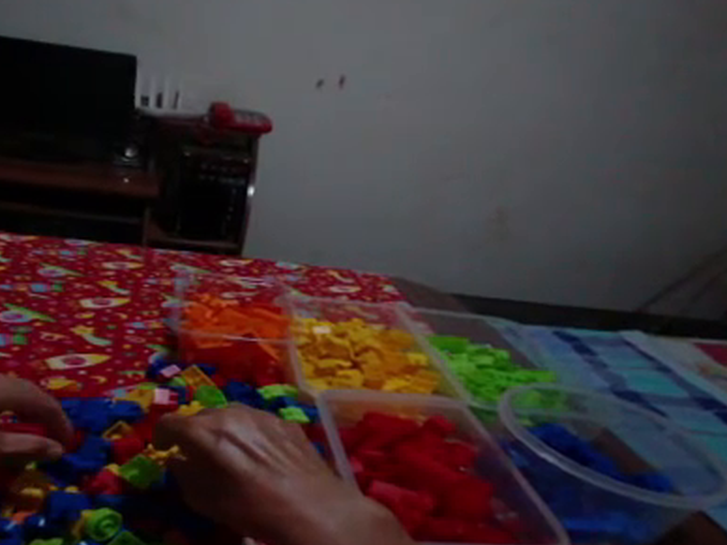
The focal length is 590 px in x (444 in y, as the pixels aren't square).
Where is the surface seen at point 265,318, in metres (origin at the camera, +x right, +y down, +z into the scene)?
(-0.089, 0.055, 0.525)

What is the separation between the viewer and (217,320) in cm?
52.2

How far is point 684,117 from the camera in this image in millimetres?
2284

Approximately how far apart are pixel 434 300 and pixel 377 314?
0.481 feet

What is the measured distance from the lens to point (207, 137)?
1618 millimetres

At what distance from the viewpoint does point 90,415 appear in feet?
1.172

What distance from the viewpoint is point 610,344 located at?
5.329 ft

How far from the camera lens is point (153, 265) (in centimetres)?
77.8

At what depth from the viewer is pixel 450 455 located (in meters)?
0.427

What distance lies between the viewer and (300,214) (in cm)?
205.1

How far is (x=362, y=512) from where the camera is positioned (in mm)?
242

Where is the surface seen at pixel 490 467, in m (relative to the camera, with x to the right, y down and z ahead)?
(0.095, 0.195, 0.451)

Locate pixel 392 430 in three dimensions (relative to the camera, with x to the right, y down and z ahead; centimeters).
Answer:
(2.1, 15.4, 43.3)

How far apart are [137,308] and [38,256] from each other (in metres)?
0.208
